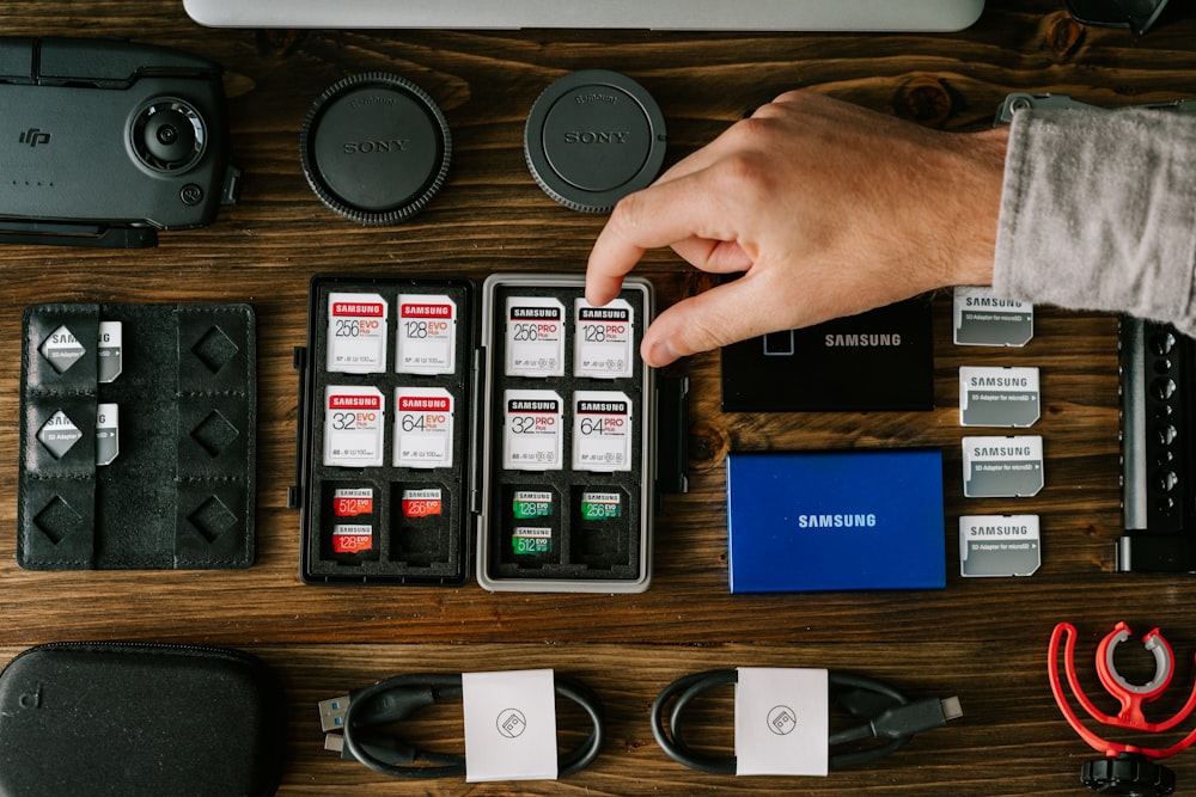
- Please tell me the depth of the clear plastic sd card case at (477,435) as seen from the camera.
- That's 50.6 cm.
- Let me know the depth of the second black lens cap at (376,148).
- 50.2 cm or so.
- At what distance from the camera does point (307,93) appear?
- I'd say 51.6 cm.
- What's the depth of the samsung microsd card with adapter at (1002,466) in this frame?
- Depth: 51.5 cm.
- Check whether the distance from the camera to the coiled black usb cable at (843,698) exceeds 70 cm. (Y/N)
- N
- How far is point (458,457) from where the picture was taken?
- 50.7 cm, roughly.
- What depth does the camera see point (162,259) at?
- I'd say 51.4 cm.
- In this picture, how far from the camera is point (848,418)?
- Close to 51.6 cm.
